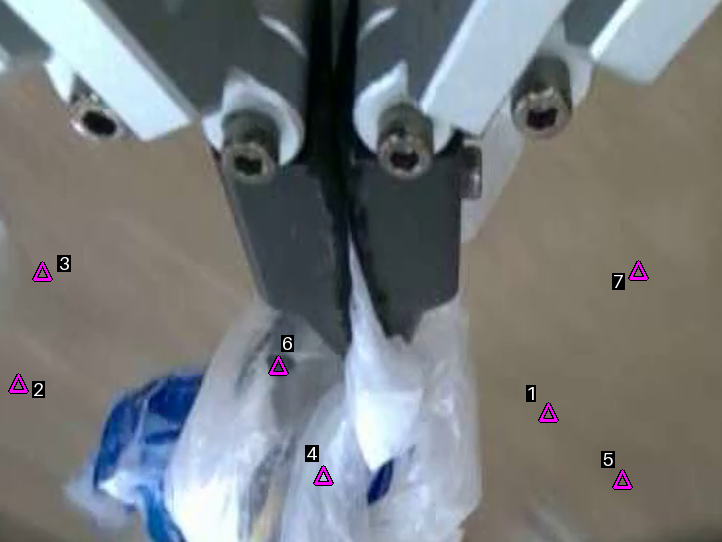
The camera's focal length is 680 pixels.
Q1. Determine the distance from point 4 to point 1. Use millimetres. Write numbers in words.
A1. eight hundred thirty millimetres

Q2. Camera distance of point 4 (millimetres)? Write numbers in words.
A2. one hundred forty-six millimetres

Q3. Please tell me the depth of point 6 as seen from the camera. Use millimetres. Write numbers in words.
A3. one hundred fifty-three millimetres

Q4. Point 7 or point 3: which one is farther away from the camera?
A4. point 3

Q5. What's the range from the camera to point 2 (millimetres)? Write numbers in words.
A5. one thousand one hundred sixty-one millimetres

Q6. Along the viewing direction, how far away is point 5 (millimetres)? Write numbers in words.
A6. nine hundred eighty-four millimetres

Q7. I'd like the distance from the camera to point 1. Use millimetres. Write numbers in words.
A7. nine hundred twenty-one millimetres

